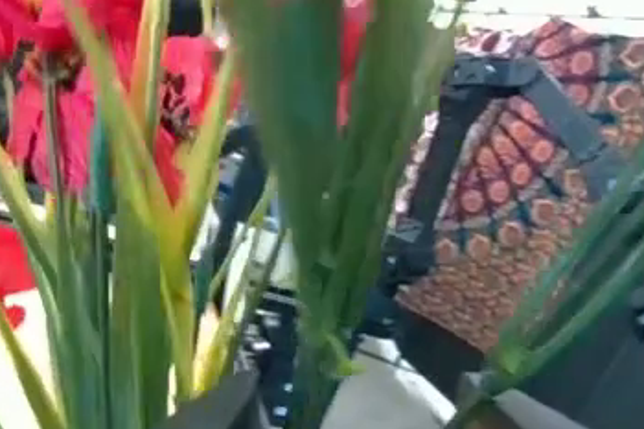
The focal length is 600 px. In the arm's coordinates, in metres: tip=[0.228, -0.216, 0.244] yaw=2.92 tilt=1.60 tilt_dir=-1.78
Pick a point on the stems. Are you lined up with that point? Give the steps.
Stems: at (308, 240)
Spot straight below the gripper: below the image
Error right in the image ≈ -0.021 m
Error up in the image ≈ -0.003 m
Image right, in the arm's axes = (cos(yaw), sin(yaw)) = (cos(2.92), sin(2.92)) = (-0.976, 0.220)
Image up, in the arm's axes = (-sin(yaw), cos(yaw)) = (-0.220, -0.976)
Move = error right × image right + error up × image up = -0.021 × (-0.976, 0.220) + (-0.003) × (-0.220, -0.976) = (0.021, -0.002) m
Target = tip + move = (0.228, -0.216) + (0.021, -0.002) = (0.249, -0.218) m
Distance to move = √(0.021² + (-0.002)²) = 0.021 m
Lined up (within 0.02 m)? 0.021 ≥ 0.02, so no
